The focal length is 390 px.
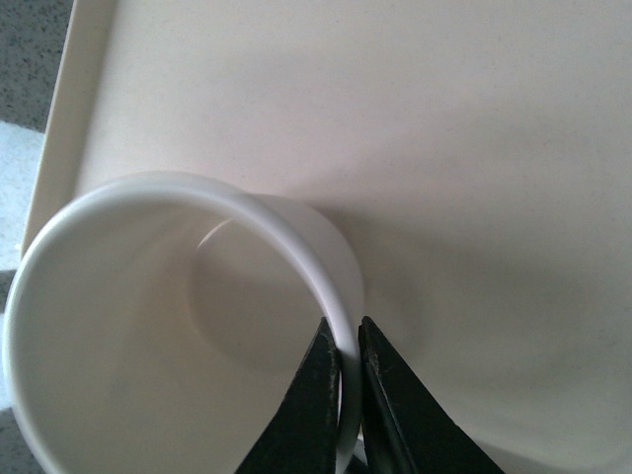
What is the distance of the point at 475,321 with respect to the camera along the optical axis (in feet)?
0.548

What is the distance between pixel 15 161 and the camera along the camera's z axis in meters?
0.220

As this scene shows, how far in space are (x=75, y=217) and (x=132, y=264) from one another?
49mm

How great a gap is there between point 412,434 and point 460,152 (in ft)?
0.444

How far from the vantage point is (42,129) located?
0.217 meters

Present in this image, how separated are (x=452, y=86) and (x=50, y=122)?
7.81 inches

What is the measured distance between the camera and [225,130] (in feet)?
0.629

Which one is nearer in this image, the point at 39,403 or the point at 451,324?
the point at 39,403

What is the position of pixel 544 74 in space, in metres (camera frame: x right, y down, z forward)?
(0.095, -0.070, 0.163)

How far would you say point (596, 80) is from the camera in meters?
0.159

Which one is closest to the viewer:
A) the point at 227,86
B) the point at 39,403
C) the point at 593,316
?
the point at 39,403

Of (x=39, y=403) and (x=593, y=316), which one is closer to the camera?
(x=39, y=403)

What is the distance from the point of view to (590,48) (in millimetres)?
159

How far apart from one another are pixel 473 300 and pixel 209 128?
0.147 m

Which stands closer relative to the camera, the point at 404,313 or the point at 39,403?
the point at 39,403

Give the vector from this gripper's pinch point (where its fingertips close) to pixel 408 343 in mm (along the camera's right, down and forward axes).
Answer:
(33, 22, 72)

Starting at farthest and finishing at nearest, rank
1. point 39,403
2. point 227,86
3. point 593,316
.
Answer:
point 227,86 → point 593,316 → point 39,403

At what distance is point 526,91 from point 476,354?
0.371ft

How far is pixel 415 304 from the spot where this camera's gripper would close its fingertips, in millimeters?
80

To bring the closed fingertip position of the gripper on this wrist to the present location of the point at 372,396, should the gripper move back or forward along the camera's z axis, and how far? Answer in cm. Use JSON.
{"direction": "back", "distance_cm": 2.6}

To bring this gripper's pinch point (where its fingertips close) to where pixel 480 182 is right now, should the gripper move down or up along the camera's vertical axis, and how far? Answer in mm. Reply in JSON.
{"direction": "up", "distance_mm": 48}

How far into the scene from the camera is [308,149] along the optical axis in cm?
18.3

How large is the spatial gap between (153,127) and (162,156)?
0.63 inches

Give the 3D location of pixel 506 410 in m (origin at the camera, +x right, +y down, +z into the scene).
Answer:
(0.080, 0.071, 0.164)

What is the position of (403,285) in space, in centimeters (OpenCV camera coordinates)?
(3.8, 1.9, 17.3)

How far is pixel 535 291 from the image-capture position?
0.163 meters

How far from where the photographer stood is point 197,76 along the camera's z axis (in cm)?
19.5
